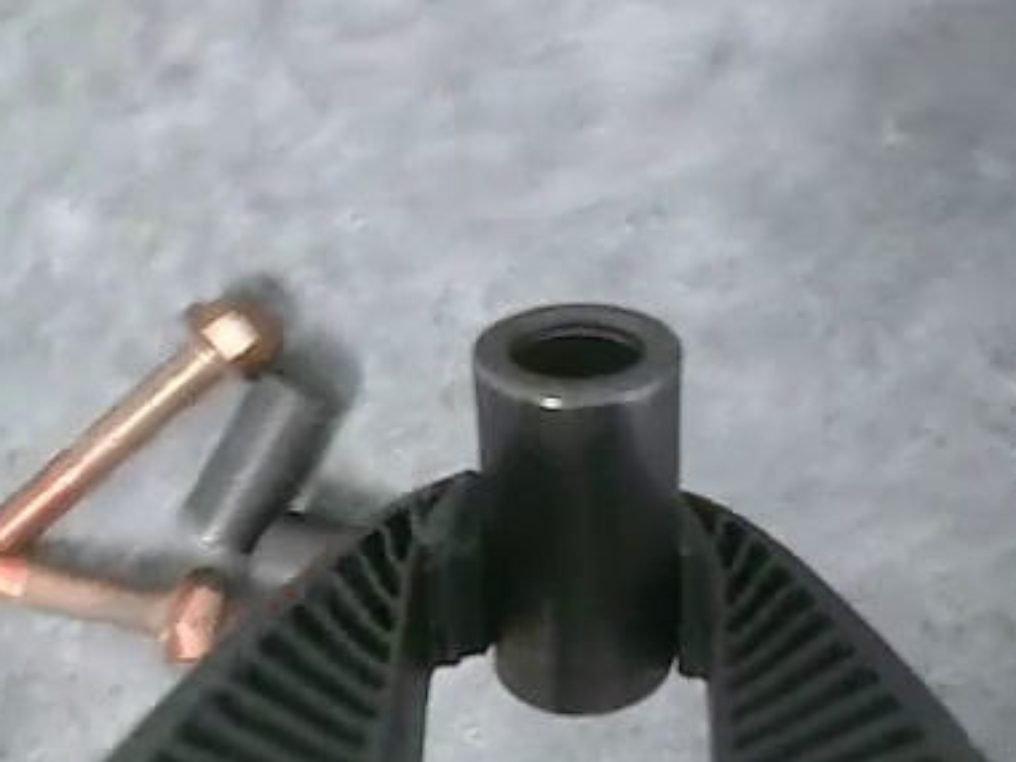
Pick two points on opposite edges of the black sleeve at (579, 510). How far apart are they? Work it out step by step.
Real size: about 1.8 cm
Endpoints: (493, 510), (677, 510)
Size in the image = 677 - 493 = 184 px
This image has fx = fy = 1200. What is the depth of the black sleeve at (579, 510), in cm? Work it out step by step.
Depth = focal length * real size / size in the image = 1200 * 1.8 / 184 = 11.7 cm
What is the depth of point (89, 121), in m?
0.263
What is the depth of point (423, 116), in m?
0.253
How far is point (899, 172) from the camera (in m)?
0.239
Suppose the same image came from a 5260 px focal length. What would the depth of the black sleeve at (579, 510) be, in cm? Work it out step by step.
Depth = focal length * real size / size in the image = 5260 * 1.8 / 184 = 51.5 cm
